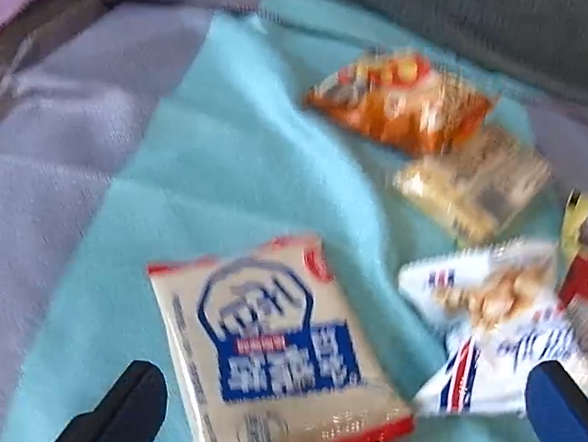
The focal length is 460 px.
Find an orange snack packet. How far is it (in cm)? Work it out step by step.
Pixel: (394, 99)
Edges: (344, 67), (463, 140)
Size in the image = √((463 − 344)² + (140 − 67)²) = 140 px
Physical size ≈ 7.5 cm
Distance from the camera = focal length × physical size / size in the image = 460 × 7.5 / 140 = 24.6 cm
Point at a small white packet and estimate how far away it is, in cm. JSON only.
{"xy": [493, 302], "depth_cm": 15.7}
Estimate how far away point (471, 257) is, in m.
0.191
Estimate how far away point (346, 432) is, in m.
0.141
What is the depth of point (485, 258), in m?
0.185
